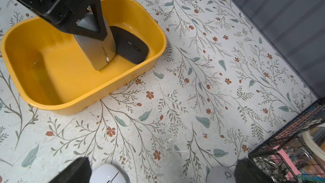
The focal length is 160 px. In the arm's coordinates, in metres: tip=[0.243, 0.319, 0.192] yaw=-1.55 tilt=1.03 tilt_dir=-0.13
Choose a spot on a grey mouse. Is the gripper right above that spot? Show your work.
Grey mouse: pixel (95, 50)
Spot straight below the gripper: (136, 174)
Error right in the image ≈ -0.093 m
Error up in the image ≈ 0.167 m
Image right, in the arm's axes = (cos(yaw), sin(yaw)) = (cos(-1.55), sin(-1.55)) = (0.021, -1.000)
Image up, in the arm's axes = (-sin(yaw), cos(yaw)) = (1.000, 0.021)
Move = error right * image right + error up * image up = -0.093 * (0.021, -1.000) + 0.167 * (1.000, 0.021) = (0.165, 0.097) m
Goal = tip + move = (0.243, 0.319) + (0.165, 0.097) = (0.408, 0.416) m
Distance to move = sqrt(0.165^2 + 0.097^2) = 0.191 m
Lined up (within 0.02 m)? 0.191 >= 0.02, so no
